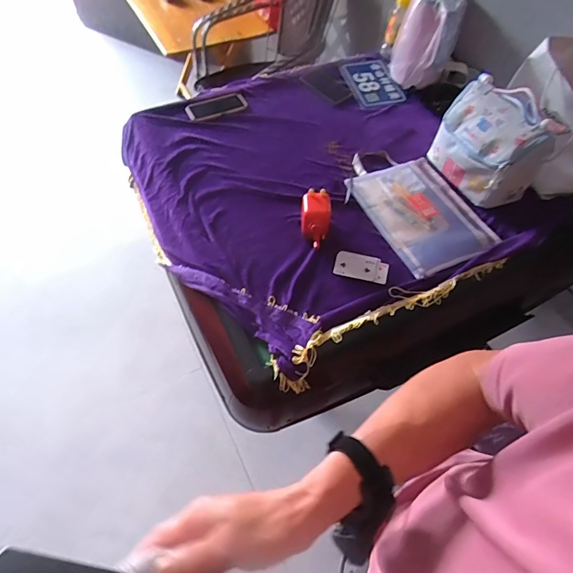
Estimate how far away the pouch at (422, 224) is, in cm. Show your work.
Endpoints: (356, 153), (459, 263)
Actual size ≈ 36.3 cm
Size in pixels = √((459 - 356)² + (263 - 153)²) = 151 px
Focal length ≈ 400 px
Depth = focal length × actual size / size in pixels = 400 × 36.3 / 151 = 96.2 cm
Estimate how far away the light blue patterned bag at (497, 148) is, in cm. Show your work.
Endpoints: (529, 89), (461, 193)
Actual size ≈ 29.5 cm
Size in pixels = √((529 - 461)² + (193 - 89)²) = 124 px
Depth = focal length × actual size / size in pixels = 400 × 29.5 / 124 = 95.2 cm
